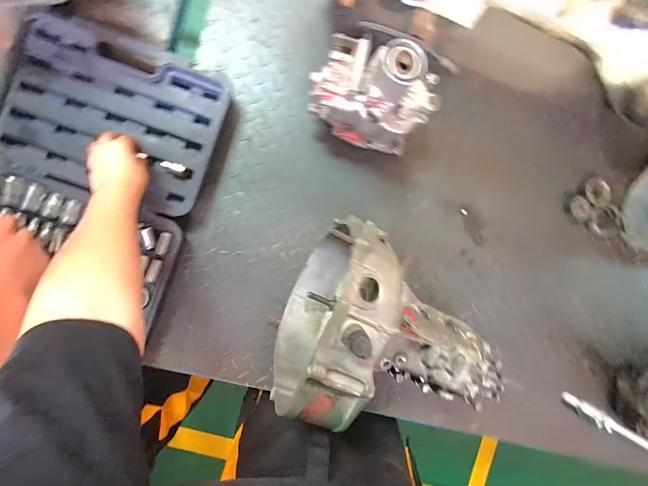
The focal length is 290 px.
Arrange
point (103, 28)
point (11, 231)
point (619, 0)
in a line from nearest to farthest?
point (11, 231)
point (619, 0)
point (103, 28)

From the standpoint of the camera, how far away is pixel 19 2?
20.03 inches

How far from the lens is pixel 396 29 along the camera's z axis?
1.948 ft

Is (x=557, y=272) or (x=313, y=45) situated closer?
(x=313, y=45)

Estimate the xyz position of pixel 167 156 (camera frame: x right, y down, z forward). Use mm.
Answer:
(-289, -159, 541)

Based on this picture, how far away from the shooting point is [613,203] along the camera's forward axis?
2.223 ft

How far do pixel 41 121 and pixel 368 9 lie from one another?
65.4 centimetres

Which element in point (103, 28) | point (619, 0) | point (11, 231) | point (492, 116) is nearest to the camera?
point (11, 231)

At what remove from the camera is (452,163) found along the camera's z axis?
65.1cm

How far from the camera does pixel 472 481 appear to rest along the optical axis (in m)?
1.364

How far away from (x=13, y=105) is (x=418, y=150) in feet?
2.467

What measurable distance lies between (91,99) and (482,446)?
1.813 meters

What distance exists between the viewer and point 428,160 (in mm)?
635

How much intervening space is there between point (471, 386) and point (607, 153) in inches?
25.08

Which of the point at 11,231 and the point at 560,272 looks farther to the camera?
the point at 560,272

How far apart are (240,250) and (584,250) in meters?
0.764

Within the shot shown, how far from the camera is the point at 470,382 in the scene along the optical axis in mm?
464

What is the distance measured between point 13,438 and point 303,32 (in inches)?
27.83

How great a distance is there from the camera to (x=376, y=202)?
2.057 ft

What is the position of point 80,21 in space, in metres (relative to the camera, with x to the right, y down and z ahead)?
(-0.441, -0.400, 0.531)

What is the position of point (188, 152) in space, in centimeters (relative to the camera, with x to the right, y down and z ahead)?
(-25.3, -16.8, 54.5)

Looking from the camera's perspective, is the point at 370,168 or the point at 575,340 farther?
the point at 575,340

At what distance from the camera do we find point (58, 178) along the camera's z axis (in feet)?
1.697
